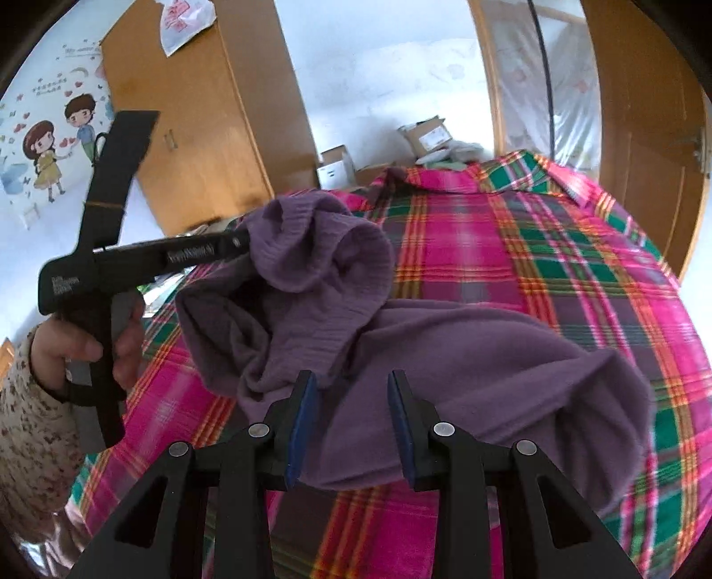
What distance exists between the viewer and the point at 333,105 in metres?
1.145

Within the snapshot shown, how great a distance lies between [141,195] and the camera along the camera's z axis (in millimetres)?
1073

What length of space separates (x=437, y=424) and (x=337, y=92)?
4.986 feet

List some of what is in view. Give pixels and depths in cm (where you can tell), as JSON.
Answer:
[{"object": "garment", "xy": [467, 356]}, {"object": "plaid bed cover", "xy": [556, 250], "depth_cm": 25.9}]

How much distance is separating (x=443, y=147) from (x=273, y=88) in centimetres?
81.2

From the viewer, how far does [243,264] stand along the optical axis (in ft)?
0.654

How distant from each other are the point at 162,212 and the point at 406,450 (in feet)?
5.202

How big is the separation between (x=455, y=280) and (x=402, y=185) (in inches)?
10.18

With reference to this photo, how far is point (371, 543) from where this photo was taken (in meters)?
0.114

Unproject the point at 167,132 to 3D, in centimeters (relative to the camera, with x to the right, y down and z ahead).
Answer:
(-82.0, -76.0, 81.1)

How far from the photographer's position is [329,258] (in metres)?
0.195

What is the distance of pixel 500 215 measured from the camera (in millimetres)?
343

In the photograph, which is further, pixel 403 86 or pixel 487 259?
pixel 403 86

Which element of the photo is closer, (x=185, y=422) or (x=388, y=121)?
(x=185, y=422)

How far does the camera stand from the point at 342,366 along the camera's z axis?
0.590ft

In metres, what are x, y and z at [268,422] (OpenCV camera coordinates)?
(-0.028, 0.038, 0.081)

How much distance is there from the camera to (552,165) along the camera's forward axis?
0.326 m

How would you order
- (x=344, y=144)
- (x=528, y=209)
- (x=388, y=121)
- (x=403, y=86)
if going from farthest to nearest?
(x=344, y=144) → (x=388, y=121) → (x=403, y=86) → (x=528, y=209)
